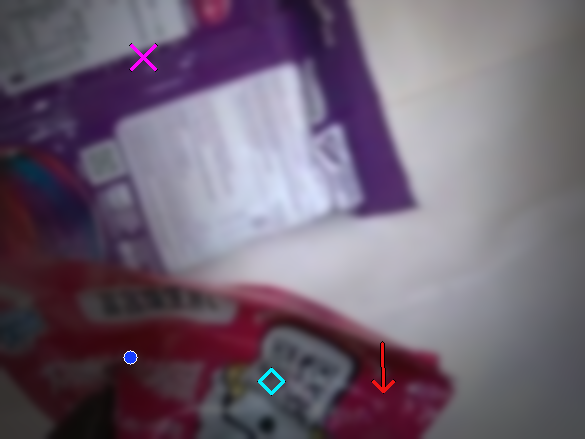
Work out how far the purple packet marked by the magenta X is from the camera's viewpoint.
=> ~0.265 m
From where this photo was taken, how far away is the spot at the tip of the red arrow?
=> ~0.109 m
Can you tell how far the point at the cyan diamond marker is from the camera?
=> ~0.108 m
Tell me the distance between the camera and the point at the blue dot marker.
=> ~0.116 m
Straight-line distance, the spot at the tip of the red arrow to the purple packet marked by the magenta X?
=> ~0.182 m
